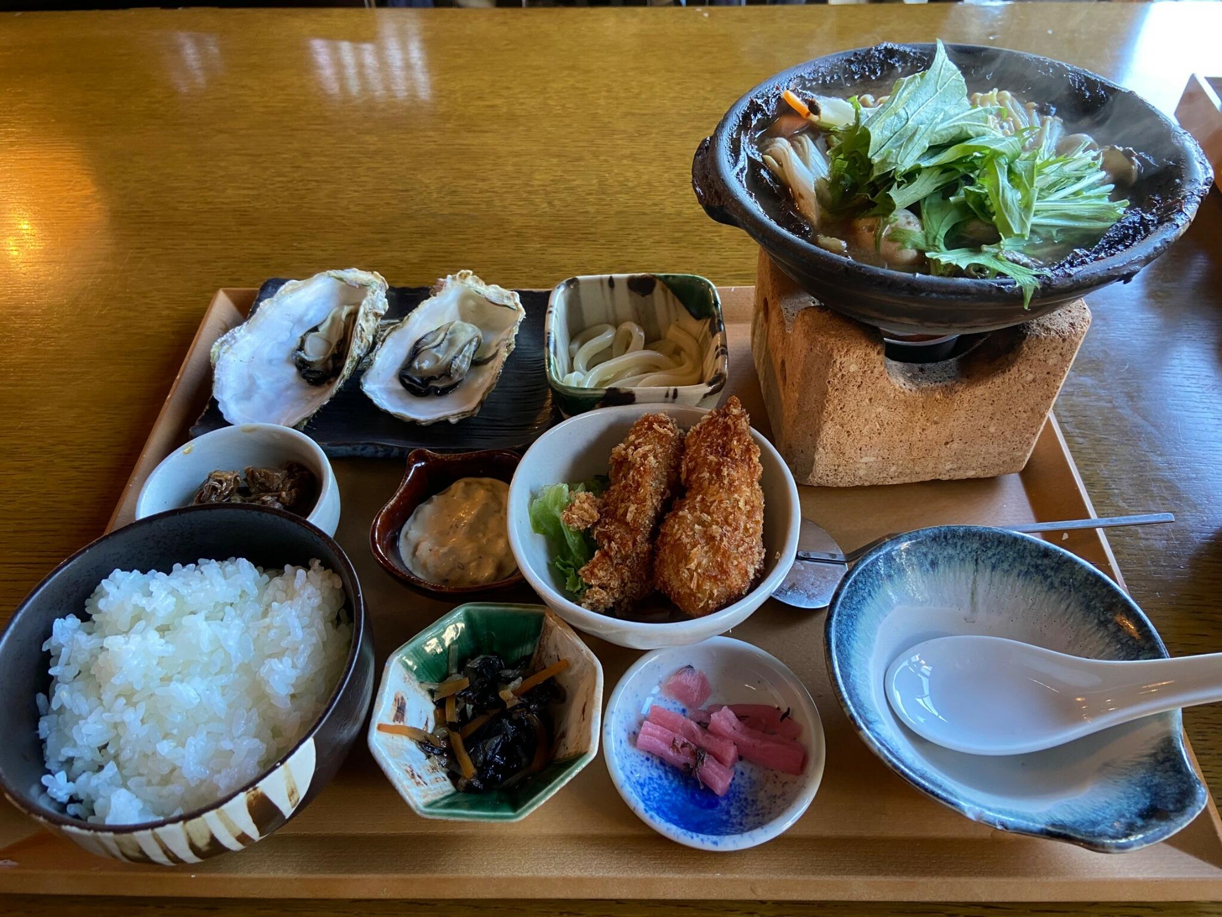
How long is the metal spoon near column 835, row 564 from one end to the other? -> Roughly 16.3 cm.
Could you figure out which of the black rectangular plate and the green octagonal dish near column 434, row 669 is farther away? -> The black rectangular plate.
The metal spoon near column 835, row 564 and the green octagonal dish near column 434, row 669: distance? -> Roughly 16.4 cm.
